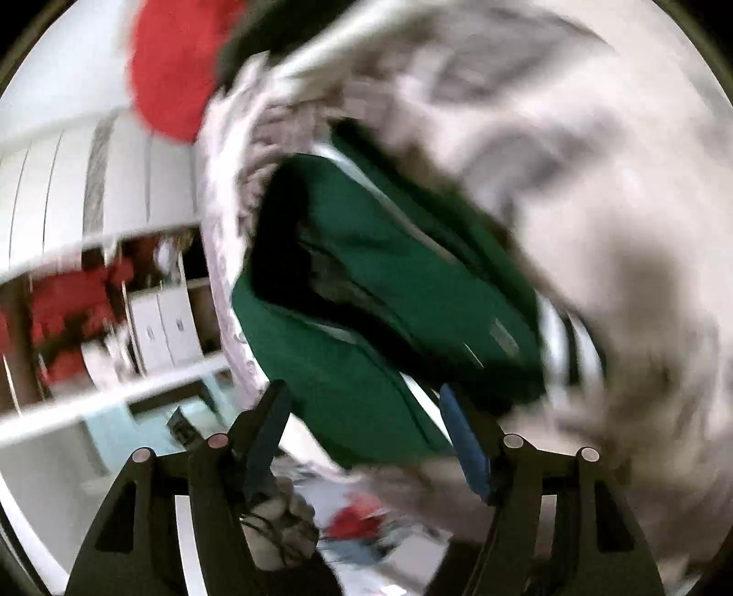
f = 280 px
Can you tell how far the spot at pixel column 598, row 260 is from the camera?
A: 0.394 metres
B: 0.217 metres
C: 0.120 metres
C
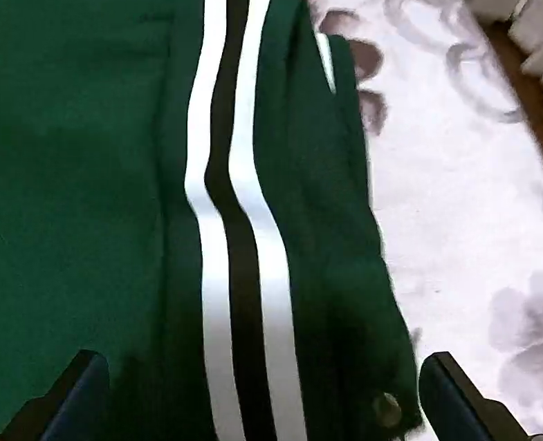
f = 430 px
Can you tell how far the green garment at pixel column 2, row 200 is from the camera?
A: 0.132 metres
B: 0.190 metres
A
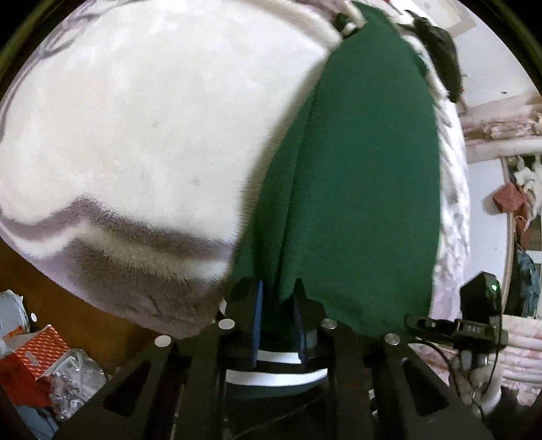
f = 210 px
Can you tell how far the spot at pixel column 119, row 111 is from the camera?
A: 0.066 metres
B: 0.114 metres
B
